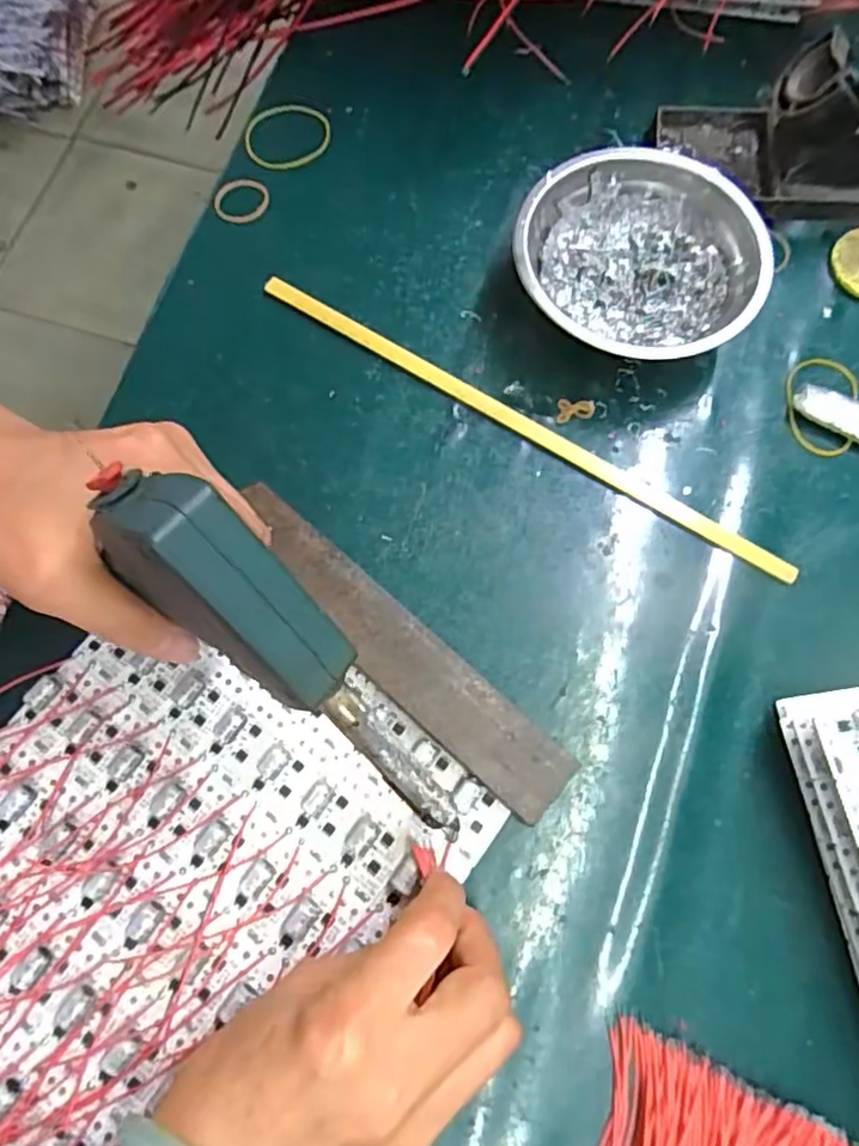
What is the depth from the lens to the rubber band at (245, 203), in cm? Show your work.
Opposite edges: (212, 203), (270, 202)
Physical size across the view ≈ 3.3 cm
Size in the image = √((270 - 212)² + (203 - 202)²) = 58 px
Focal length ≈ 680 px
Distance from the camera = focal length × physical size / size in the image = 680 × 3.3 / 58 = 38.7 cm
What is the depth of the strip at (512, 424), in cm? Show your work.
Opposite edges: (264, 284), (796, 578)
Physical size across the view ≈ 31.9 cm
Size in the image = √((796 - 264)² + (578 - 284)²) = 608 px
Distance from the camera = focal length × physical size / size in the image = 680 × 31.9 / 608 = 35.7 cm
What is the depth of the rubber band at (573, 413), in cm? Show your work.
Opposite edges: (557, 411), (594, 413)
Physical size across the view ≈ 2.0 cm
Size in the image = √((594 - 557)² + (413 - 411)²) = 37 px
Distance from the camera = focal length × physical size / size in the image = 680 × 2.0 / 37 = 36.8 cm
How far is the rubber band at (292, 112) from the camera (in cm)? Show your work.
Opposite edges: (243, 137), (331, 137)
Physical size across the view ≈ 5.3 cm
Size in the image = 331 - 243 = 88 px
Distance from the camera = focal length × physical size / size in the image = 680 × 5.3 / 88 = 41.0 cm
